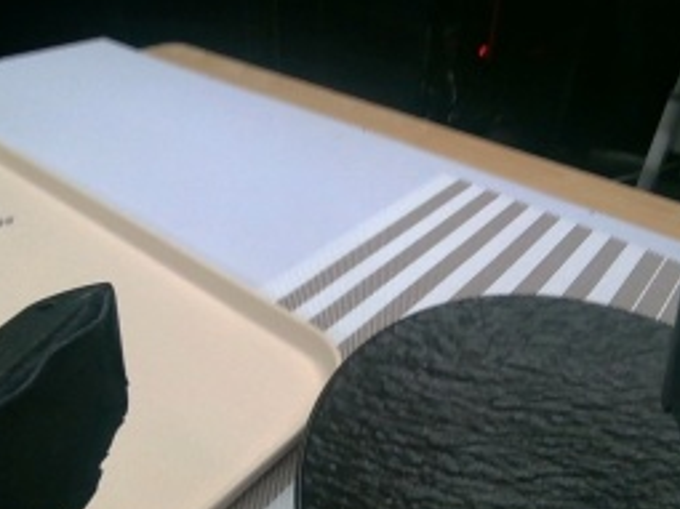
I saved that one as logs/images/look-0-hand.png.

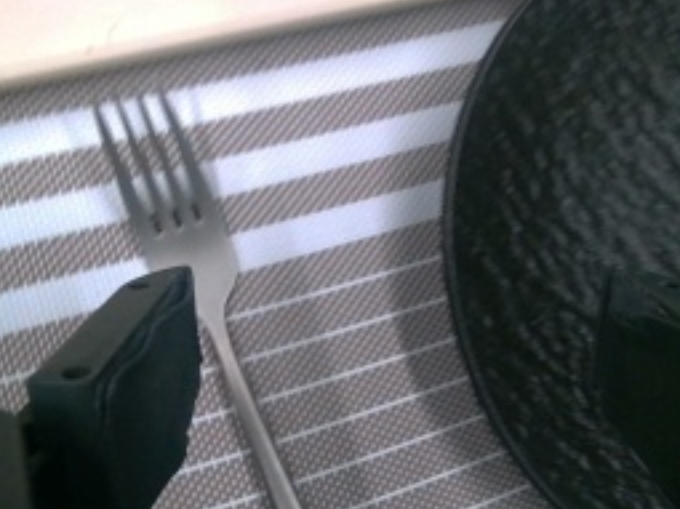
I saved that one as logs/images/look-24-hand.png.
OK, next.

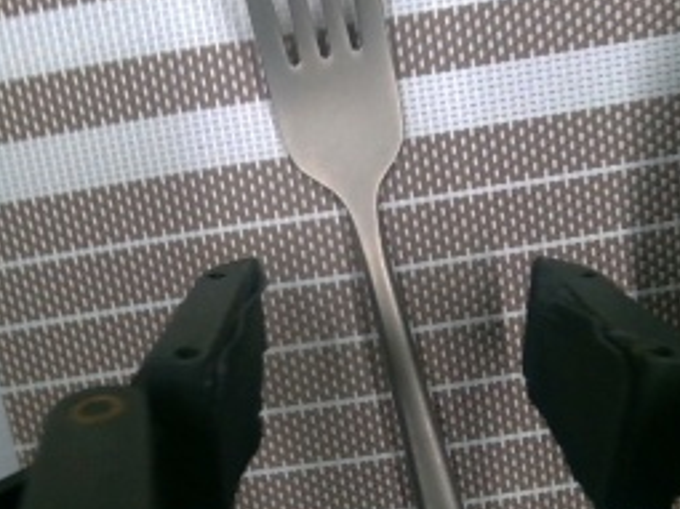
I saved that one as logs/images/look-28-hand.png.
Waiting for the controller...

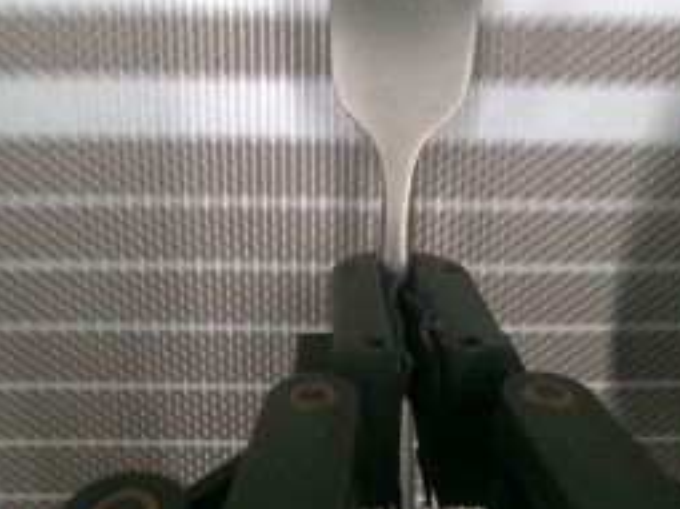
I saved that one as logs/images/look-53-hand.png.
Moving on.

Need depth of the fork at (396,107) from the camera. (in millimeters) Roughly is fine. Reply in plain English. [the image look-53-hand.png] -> The z-distance from the camera to the fork at (396,107) is 90 millimetres.
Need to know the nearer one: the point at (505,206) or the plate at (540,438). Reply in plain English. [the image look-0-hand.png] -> Weighing the point at (505,206) against the plate at (540,438) for camera distance, the nearer is the plate at (540,438).
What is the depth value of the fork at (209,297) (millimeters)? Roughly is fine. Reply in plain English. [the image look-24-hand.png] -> The image puts the fork at (209,297) at a depth of 167 millimetres.
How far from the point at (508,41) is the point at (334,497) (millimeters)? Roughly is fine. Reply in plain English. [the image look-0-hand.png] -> Straight-line distance, the point at (334,497) to the point at (508,41): 1855 millimetres.
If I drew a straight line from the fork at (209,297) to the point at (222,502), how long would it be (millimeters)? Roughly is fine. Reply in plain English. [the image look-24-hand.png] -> The direct distance between the fork at (209,297) and the point at (222,502) works out to 59 millimetres.
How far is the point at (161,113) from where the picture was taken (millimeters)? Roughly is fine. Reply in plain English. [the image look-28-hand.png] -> Seen from the camera, the point at (161,113) lies at a depth of 113 millimetres.
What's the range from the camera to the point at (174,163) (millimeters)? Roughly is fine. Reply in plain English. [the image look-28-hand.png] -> The camera sees the point at (174,163) at a depth of 114 millimetres.
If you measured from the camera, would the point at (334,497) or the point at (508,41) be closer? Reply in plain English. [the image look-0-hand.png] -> Of the point at (334,497) and the point at (508,41), the shallower in depth is the point at (334,497).
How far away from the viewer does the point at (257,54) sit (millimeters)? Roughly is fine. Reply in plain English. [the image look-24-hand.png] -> Measured from the camera, the point at (257,54) is 176 millimetres away.
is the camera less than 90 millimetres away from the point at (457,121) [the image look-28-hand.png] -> No
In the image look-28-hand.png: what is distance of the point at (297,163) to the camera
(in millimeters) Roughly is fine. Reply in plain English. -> The point at (297,163) lies at roughly 113 millimetres from the camera.
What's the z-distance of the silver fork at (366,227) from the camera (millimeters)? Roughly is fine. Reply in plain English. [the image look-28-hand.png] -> The z-distance from the camera to the silver fork at (366,227) is 114 millimetres.
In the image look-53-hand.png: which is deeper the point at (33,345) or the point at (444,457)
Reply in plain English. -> Between the point at (444,457) and the point at (33,345), the one that lies farther from the camera is the point at (33,345).
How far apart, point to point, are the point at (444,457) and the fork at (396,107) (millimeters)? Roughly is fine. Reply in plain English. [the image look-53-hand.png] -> A straight line from the point at (444,457) to the fork at (396,107) would be 52 millimetres long.
